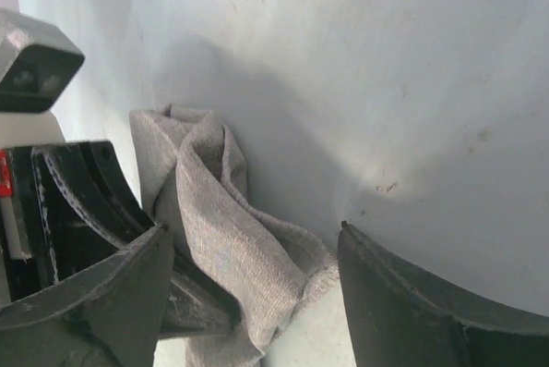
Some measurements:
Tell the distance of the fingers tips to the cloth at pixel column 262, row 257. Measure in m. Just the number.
0.011
